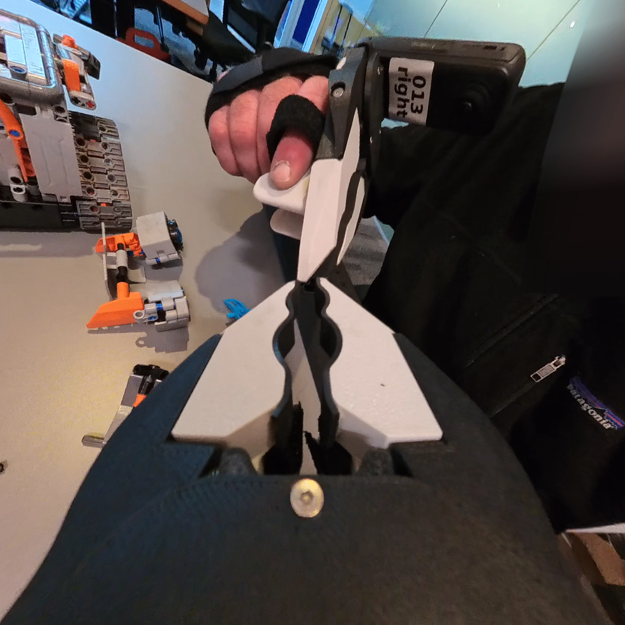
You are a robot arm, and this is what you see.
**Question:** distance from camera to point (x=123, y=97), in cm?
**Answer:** approx. 38.4 centimeters

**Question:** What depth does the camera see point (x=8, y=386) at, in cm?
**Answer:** approx. 16.8 centimeters

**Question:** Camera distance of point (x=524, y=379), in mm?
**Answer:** approx. 259 millimeters

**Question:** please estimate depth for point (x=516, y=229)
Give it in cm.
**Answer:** approx. 27.8 centimeters

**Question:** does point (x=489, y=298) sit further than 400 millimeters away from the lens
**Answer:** no

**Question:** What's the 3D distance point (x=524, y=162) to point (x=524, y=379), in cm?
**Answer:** approx. 22.0 centimeters

